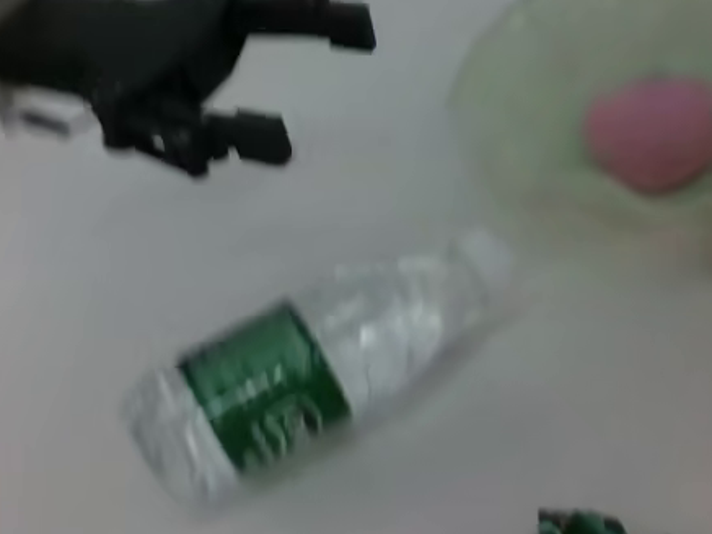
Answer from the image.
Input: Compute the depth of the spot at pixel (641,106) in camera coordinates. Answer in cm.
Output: roughly 47.4 cm
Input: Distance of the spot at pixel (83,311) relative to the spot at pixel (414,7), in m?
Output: roughly 0.311 m
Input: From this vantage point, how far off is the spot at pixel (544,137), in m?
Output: roughly 0.507 m
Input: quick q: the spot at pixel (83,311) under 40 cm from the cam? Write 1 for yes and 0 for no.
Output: 0
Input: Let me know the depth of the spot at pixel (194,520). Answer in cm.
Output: roughly 41.9 cm
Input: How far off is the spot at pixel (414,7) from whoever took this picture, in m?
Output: roughly 0.679 m
